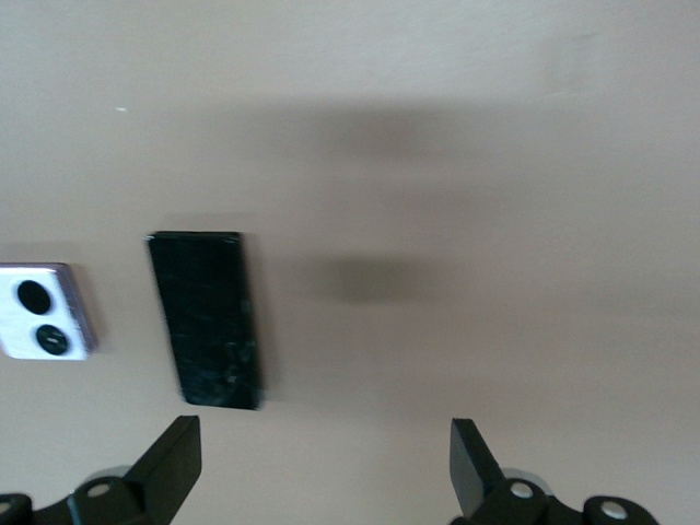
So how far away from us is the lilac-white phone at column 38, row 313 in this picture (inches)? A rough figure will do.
Approximately 14 inches.
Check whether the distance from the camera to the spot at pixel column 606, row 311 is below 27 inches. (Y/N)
Y.
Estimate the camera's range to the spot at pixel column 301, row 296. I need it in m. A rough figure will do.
0.33 meters.
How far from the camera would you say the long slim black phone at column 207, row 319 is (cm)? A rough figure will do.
34 centimeters from the camera.
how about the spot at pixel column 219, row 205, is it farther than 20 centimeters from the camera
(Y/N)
Y.
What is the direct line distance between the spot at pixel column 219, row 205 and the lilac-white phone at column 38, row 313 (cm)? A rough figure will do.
That's roughly 19 centimeters.
